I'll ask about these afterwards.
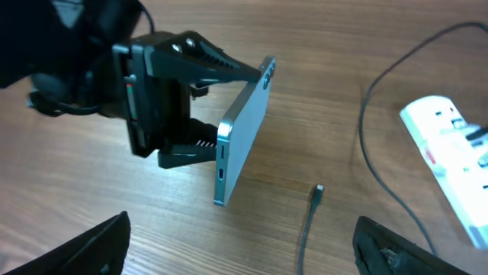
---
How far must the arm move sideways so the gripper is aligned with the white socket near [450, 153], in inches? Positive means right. 10.1
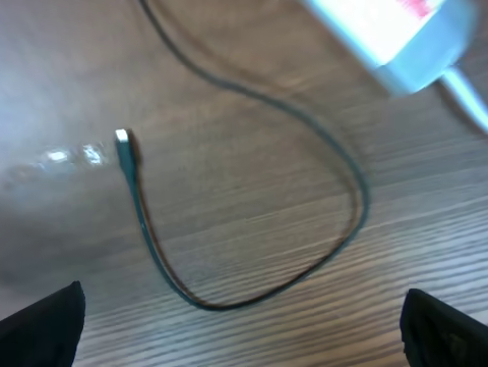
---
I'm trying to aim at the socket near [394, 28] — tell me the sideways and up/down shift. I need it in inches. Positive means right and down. [3.7, -2.9]
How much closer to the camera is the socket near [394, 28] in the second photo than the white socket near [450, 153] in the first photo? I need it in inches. 3.9
